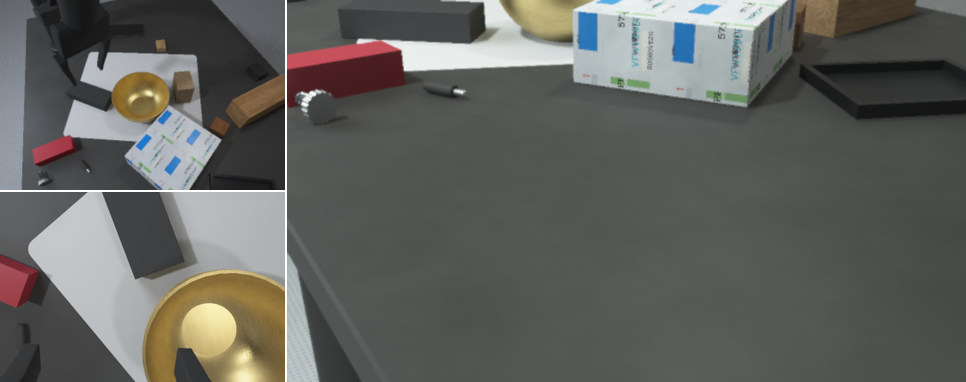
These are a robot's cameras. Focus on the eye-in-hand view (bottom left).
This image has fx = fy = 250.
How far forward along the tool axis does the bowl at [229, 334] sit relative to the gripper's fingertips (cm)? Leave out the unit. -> 15.8
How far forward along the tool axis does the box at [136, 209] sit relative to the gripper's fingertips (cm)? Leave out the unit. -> 17.5
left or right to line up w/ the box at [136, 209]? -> right
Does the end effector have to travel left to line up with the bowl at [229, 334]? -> Nope.
